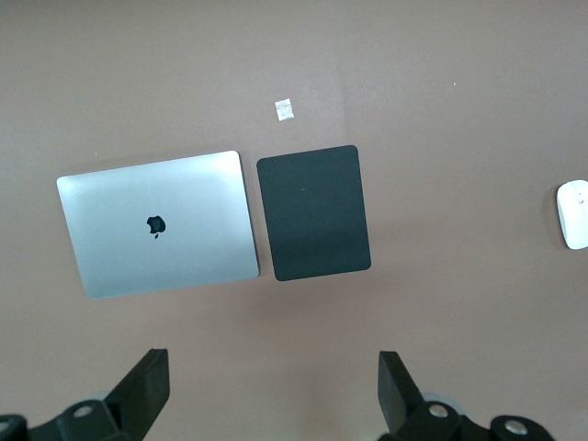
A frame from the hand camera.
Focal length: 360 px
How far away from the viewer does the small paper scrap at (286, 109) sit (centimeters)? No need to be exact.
Approximately 56 cm.
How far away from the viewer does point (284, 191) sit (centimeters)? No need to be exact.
Approximately 58 cm.
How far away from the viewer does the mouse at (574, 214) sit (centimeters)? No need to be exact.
Approximately 57 cm.
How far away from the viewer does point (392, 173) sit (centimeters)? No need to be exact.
Approximately 58 cm.
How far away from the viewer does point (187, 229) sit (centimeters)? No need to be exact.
Approximately 59 cm.
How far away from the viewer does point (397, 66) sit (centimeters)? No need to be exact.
Approximately 55 cm.
